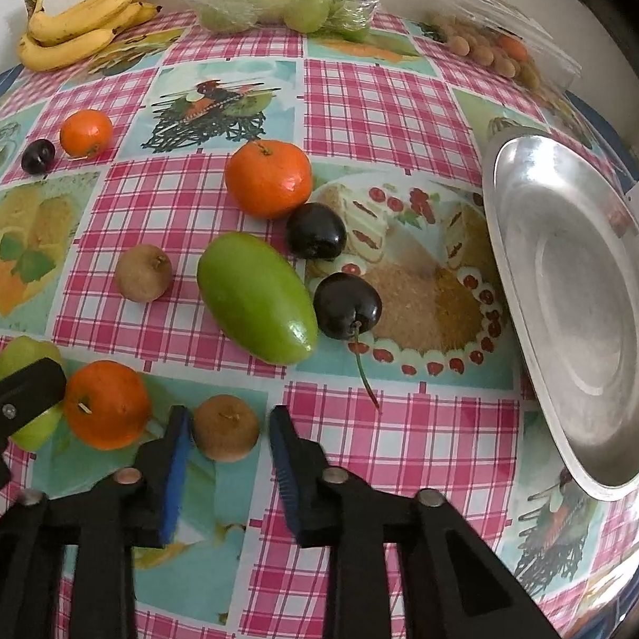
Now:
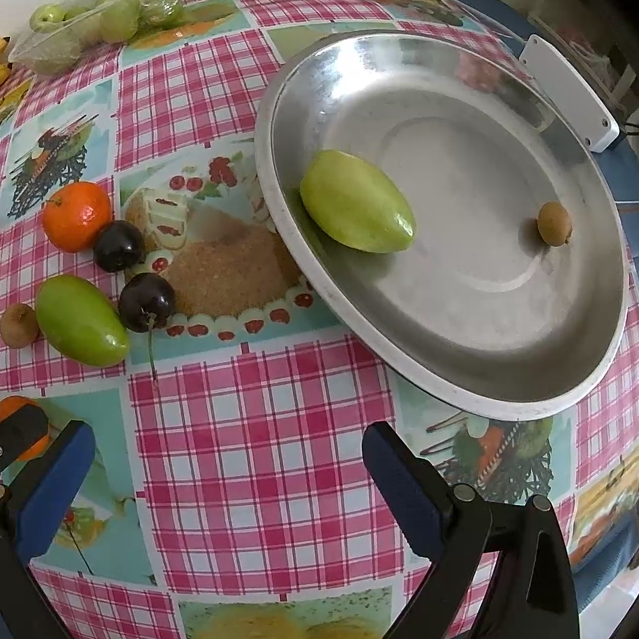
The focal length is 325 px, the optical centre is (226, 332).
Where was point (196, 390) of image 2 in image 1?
[365, 419]
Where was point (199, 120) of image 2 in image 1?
[397, 143]
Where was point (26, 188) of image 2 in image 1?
[174, 127]
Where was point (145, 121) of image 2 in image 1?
[339, 119]
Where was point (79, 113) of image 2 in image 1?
[254, 78]
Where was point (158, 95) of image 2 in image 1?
[352, 99]
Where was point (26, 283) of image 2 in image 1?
[156, 227]
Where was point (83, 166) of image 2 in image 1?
[260, 131]
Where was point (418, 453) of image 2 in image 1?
[517, 518]
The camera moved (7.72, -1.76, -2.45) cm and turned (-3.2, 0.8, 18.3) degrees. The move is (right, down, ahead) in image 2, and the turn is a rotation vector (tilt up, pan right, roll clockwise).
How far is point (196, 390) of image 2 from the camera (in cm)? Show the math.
Same point in image 1: (365, 419)
Lens distortion: too large to triangulate
Depth by eye ≈ 14.9 cm
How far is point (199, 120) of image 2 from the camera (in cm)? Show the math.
Same point in image 1: (397, 143)
Lens distortion: too large to triangulate
Depth by eye ≈ 17.3 cm
